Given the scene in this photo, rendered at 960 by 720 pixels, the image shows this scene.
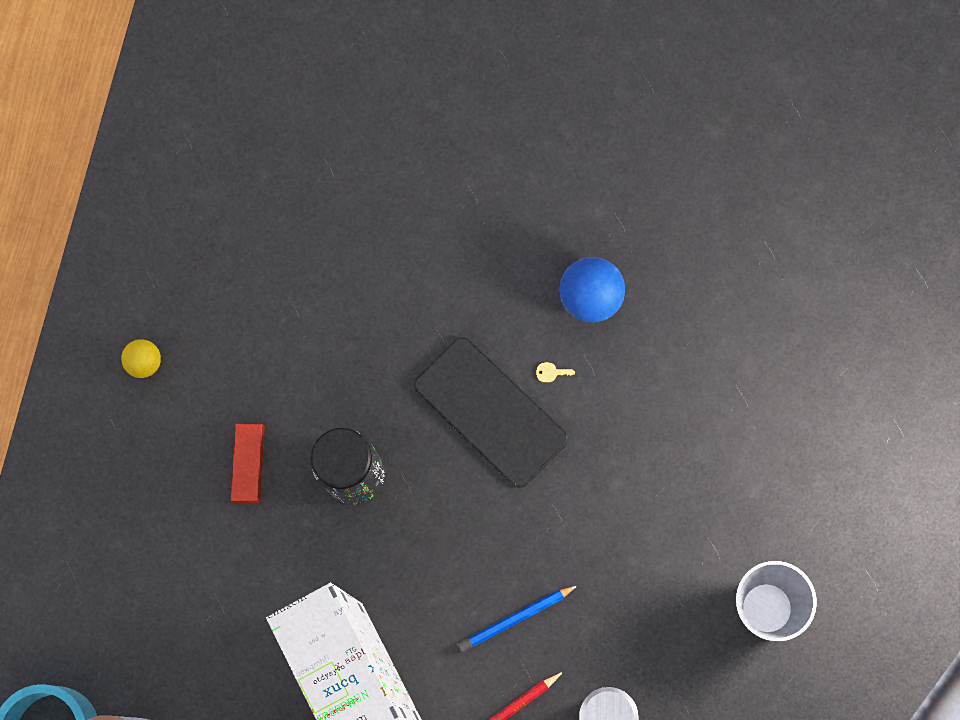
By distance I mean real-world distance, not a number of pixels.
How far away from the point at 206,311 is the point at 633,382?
1.485 feet

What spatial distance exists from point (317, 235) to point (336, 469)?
11.42 inches

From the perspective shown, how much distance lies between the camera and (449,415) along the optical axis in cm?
169.3

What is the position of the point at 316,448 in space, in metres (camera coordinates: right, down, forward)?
(-0.157, 0.085, 1.596)

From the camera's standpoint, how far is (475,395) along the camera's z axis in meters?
1.696

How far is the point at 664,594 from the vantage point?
1.646 meters

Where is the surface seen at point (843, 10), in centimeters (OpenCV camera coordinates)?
(38.9, -37.4, 177.7)

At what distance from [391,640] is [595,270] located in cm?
42.1

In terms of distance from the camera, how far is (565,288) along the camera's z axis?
1670mm

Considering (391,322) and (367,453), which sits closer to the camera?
(367,453)

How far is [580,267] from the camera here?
5.466 ft

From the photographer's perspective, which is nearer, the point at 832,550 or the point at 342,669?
the point at 342,669

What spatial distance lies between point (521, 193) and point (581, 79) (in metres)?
0.143

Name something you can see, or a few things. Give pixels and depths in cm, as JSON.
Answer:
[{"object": "block", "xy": [247, 463], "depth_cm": 168.7}]

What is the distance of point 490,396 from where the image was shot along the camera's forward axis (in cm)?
169.5

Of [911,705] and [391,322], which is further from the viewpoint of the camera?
[391,322]

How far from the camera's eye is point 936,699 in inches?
49.31

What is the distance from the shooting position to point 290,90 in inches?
70.64
